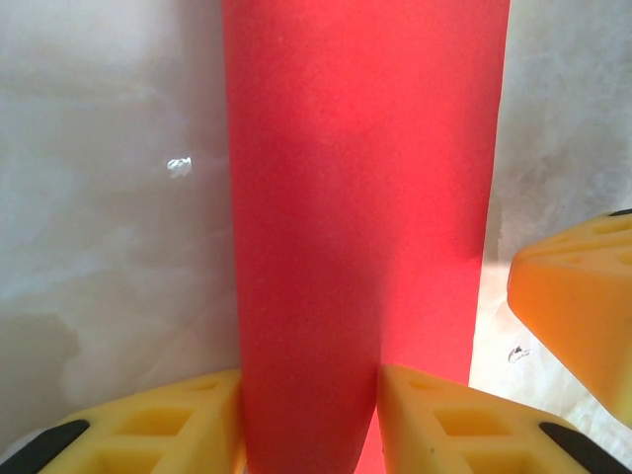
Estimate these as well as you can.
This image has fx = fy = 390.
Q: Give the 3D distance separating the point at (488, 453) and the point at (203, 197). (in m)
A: It comes to 0.066m.
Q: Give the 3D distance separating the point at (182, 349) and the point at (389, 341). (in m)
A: It comes to 0.052m.
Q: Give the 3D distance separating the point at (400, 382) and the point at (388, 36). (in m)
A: It comes to 0.071m.
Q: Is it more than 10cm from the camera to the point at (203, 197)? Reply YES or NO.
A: NO
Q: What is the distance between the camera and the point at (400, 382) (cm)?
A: That's 7.8cm.
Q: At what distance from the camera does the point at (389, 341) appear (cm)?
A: It's roughly 10.2cm from the lens.
